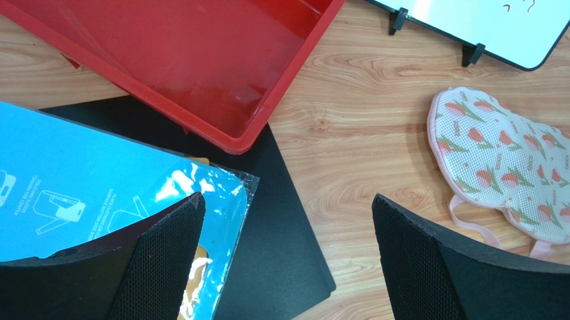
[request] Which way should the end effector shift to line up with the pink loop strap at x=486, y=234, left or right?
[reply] Right
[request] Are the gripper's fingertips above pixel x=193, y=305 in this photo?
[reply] Yes
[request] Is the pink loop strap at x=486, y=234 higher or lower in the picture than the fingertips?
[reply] Lower
